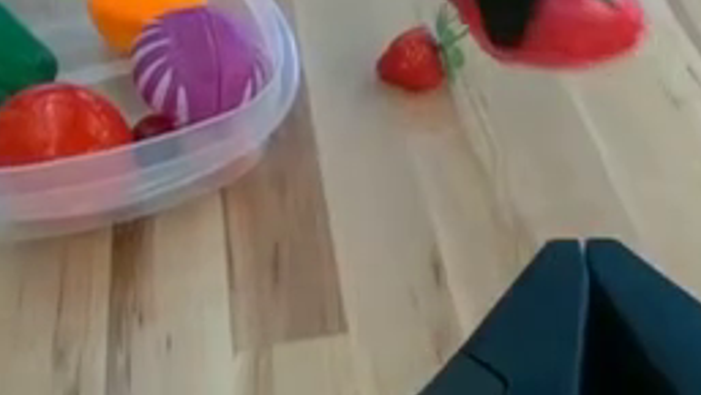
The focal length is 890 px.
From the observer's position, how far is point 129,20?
0.426 metres

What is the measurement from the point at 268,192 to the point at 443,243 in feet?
0.266

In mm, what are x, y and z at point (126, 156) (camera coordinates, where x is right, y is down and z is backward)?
(-82, -16, -353)

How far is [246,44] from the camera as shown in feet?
1.298

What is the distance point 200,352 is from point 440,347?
0.296ft

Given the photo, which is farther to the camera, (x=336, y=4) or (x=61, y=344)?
(x=336, y=4)

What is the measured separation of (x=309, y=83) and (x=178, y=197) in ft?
0.349

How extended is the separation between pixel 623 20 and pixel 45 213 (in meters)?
0.227

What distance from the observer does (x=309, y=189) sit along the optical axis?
1.344 ft

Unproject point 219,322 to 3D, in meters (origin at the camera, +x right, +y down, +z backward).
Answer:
(-0.048, 0.048, -0.361)

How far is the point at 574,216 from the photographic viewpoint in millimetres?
404

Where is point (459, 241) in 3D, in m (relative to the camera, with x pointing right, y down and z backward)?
(0.049, 0.019, -0.392)

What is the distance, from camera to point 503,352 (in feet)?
0.248

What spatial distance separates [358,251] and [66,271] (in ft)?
0.375

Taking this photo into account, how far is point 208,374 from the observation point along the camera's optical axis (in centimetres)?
34.5

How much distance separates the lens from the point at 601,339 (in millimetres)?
86

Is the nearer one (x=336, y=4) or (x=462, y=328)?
(x=462, y=328)

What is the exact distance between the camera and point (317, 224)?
39.6 centimetres

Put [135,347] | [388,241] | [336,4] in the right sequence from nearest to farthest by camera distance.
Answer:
[135,347] < [388,241] < [336,4]

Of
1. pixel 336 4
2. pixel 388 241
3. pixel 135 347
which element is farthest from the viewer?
pixel 336 4

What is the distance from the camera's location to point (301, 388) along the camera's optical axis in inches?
13.46

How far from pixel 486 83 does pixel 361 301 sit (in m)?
0.156

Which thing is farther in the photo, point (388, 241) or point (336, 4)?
point (336, 4)
